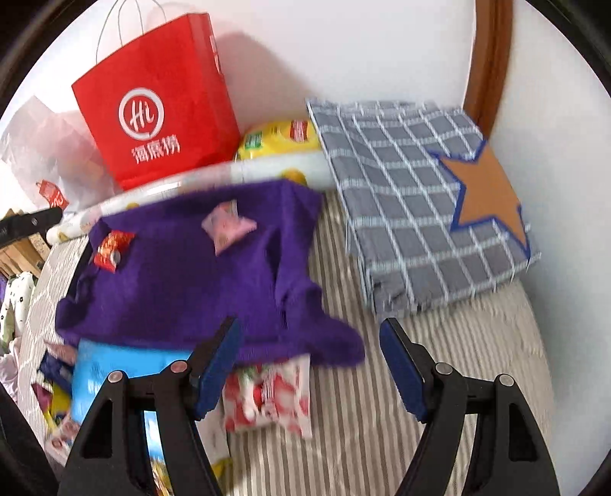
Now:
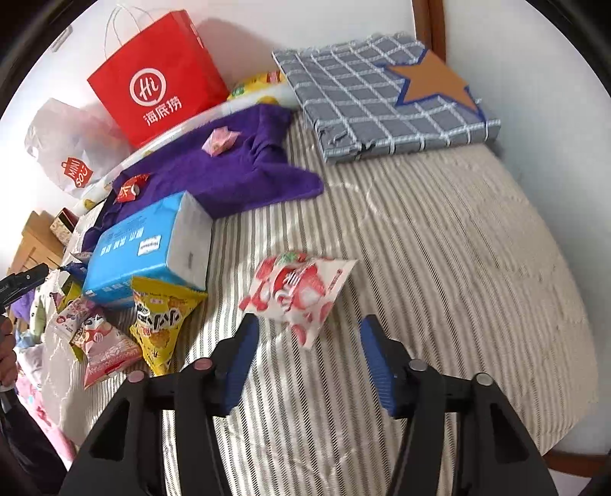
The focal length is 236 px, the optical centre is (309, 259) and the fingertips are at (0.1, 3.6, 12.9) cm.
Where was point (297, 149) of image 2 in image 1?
[329, 273]
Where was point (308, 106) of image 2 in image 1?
[361, 230]
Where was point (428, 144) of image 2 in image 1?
[477, 294]
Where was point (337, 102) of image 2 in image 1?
[393, 223]
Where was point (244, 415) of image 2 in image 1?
out of view
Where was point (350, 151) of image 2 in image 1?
[404, 314]
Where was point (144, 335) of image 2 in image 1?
out of view
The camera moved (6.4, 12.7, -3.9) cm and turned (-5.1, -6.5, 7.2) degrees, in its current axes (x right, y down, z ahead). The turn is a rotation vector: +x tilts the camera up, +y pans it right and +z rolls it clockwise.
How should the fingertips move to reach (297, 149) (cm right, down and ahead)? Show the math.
Match in image 1: (329, 273)
Lens distortion: too large to triangulate
Depth ≈ 27.6 cm
Right of the camera ≈ -1.6 cm
Down from the camera ≈ -14.0 cm
Offset = (right, down, depth) - fingertips = (-1.6, -14.0, 27.6) - (0.1, 3.6, 12.9) = (-1.7, -17.6, 14.7) cm
If I closed now, would that point be between the fingertips? no
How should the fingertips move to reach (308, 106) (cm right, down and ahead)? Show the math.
Match in image 1: (361, 230)
Lens distortion: too large to triangulate
Depth ≈ 23.1 cm
Right of the camera ≈ -0.1 cm
Down from the camera ≈ -17.7 cm
Offset = (right, down, depth) - fingertips = (-0.1, -17.7, 23.1) - (0.1, 3.6, 12.9) = (-0.2, -21.3, 10.2) cm
If I closed now, would that point be between the fingertips? no
